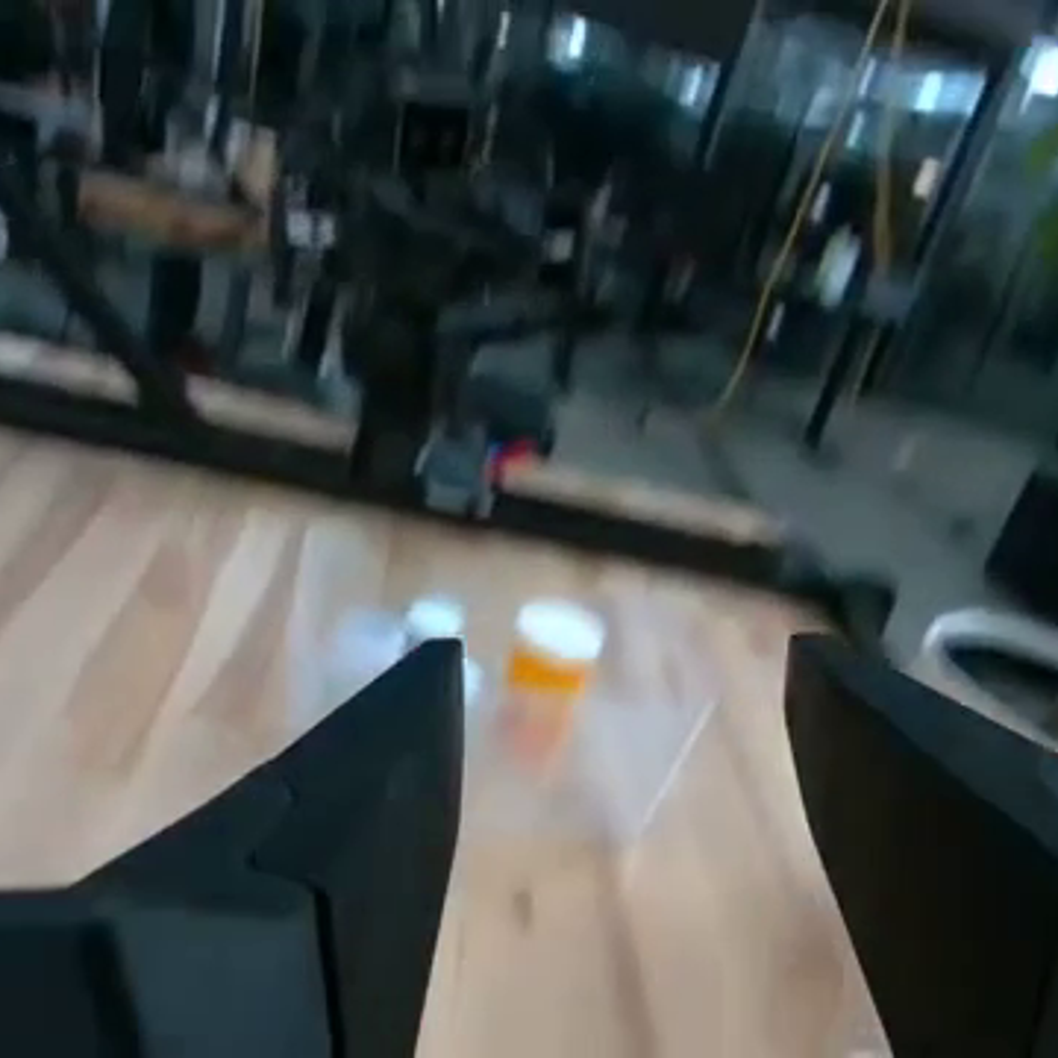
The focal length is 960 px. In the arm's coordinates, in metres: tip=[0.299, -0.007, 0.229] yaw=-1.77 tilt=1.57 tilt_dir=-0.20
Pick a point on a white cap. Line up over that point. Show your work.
White cap: pixel (556, 627)
Going straight down, the gripper lands: below the image
Error right in the image ~ 0.034 m
Error up in the image ~ 0.335 m
Image right, in the arm's axes = (cos(yaw), sin(yaw)) = (cos(-1.77), sin(-1.77)) = (-0.198, -0.980)
Image up, in the arm's axes = (-sin(yaw), cos(yaw)) = (0.980, -0.198)
Move = error right * image right + error up * image up = 0.034 * (-0.198, -0.980) + 0.335 * (0.980, -0.198) = (0.322, -0.100) m
Target = tip + move = (0.299, -0.007) + (0.322, -0.100) = (0.621, -0.107) m
Length of the move = sqrt(0.322**2 + (-0.100)**2) = 0.337 m
Lined up to begin with (within 0.02 m)? 0.337 >= 0.02, so no
